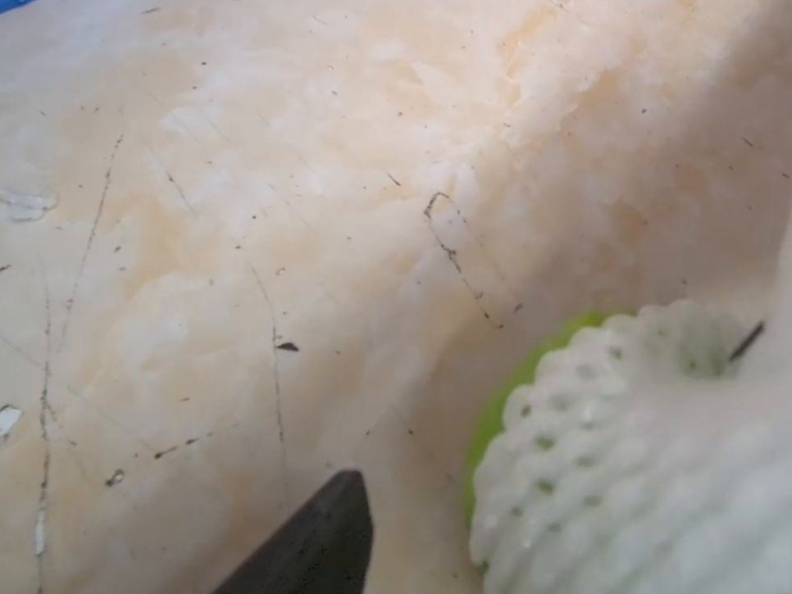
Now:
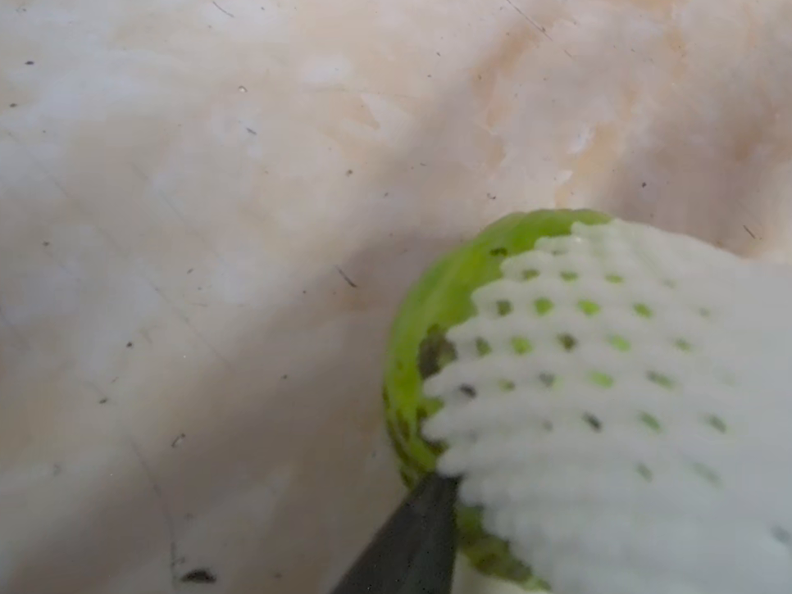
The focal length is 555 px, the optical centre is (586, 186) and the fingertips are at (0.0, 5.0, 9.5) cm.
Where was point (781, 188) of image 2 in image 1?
[790, 106]
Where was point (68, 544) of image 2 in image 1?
[216, 321]
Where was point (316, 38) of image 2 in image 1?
[381, 31]
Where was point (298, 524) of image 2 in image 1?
[351, 324]
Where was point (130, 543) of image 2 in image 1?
[250, 324]
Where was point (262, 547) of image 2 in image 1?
[328, 335]
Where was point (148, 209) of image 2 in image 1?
[268, 141]
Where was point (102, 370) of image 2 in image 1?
[238, 230]
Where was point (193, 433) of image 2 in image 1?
[290, 268]
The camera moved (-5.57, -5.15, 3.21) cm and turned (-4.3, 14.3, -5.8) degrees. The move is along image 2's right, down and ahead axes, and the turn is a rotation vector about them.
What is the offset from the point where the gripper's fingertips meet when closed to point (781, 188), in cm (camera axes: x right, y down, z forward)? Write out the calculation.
In image 1: (790, 106)
Lens distortion: small
Corrected for the turn = (790, 106) rotated by (4.3, -14.3, 5.8) degrees = (653, 82)
Disparity in x = 653 - 781 = -128 px
Pixels from centre = 653 - 586 = 67 px
Depth = (focal length * move right - pixels from centre * move ahead) / disparity = (555 * (-5.57) - 67 * 3.21) / (-128) = (-3091.35 - 215.07) / (-128) = -3306.42 / (-128) = 25.8 cm
Right of the camera = (x - centre x) * depth / focal length = (781 - 586) * 25.8 / 555 = 9.1 cm
Down from the camera = (y - centre y) * depth / focal length = (188 - 186) * 25.8 / 555 = 0.1 cm
Offset = (right, down, depth) - fingertips = (9.1, 0.1, 25.8) - (0.0, 5.0, 9.5) = (9.1, -4.9, 16.3) cm
Would the fingertips close on that exact spot? no
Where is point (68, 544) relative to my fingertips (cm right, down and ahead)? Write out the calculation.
In image 1: (216, 321)
Lens distortion: small
Corrected for the turn = (216, 321) rotated by (4.3, -14.3, 5.8) degrees = (-35, 250)
Disparity in y = 250 - 544 = -294 px
Pixels from centre = 250 - 186 = 64 px
Depth = (focal length * move down - pixels from centre * move ahead) / disparity = (555 * (-5.15) - 64 * 3.21) / (-294) = (-2858.25 - 205.44) / (-294) = -3063.69 / (-294) = 10.4 cm
Right of the camera ≈ -9.8 cm
Down from the camera ≈ 6.3 cm
Offset = (right, down, depth) - fingertips = (-9.8, 6.3, 10.4) - (0.0, 5.0, 9.5) = (-9.8, 1.3, 0.9) cm
Would the fingertips close on that exact spot? no
